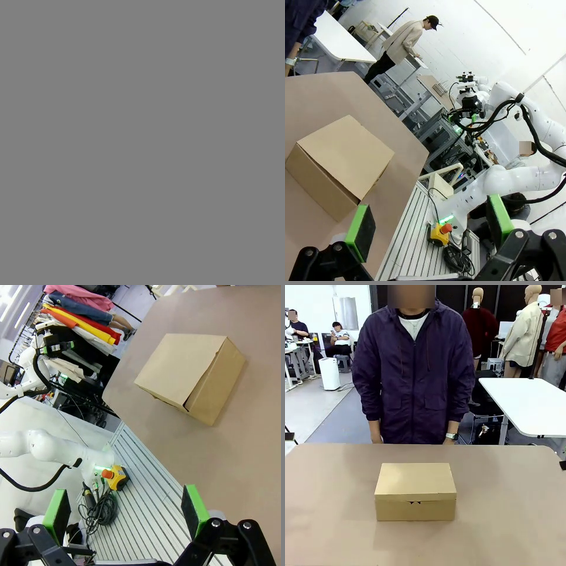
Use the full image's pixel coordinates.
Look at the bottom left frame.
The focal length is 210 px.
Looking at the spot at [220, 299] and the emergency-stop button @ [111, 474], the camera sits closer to the spot at [220, 299].
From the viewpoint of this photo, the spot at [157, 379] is 533 mm away.
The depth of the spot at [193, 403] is 419 mm.
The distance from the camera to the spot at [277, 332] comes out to 382 mm.
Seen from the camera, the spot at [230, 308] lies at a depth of 526 mm.
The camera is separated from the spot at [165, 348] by 568 mm.
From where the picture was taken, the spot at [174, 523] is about 601 mm away.
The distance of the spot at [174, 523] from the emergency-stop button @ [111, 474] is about 346 mm.
